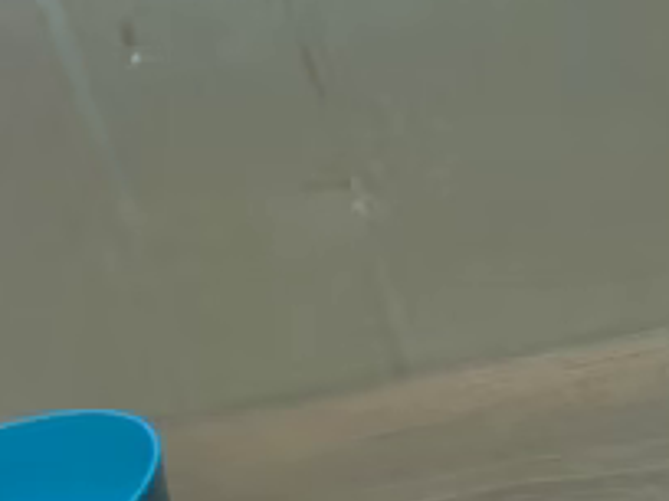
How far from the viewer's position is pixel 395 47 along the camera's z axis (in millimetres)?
596

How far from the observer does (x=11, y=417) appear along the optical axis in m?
0.742

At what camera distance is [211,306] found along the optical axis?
26.63 inches

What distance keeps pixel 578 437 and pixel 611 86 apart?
191 mm

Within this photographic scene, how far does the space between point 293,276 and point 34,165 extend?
0.163 m

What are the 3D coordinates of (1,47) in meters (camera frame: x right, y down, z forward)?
(-0.180, -0.111, 0.660)

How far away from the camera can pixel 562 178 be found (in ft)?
1.937

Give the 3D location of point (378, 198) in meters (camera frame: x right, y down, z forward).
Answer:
(0.028, -0.029, 0.625)

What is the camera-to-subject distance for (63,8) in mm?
643

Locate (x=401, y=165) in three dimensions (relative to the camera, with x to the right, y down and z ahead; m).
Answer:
(0.040, -0.047, 0.615)

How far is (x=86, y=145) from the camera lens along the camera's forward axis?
66.6 cm

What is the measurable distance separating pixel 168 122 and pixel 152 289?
105 millimetres

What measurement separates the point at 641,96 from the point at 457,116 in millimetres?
101

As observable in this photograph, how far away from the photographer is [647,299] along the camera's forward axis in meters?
0.596

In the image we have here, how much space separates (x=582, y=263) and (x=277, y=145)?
7.31 inches

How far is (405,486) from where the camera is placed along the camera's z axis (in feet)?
1.726

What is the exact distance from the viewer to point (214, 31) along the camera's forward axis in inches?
24.49

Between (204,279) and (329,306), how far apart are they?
0.077m
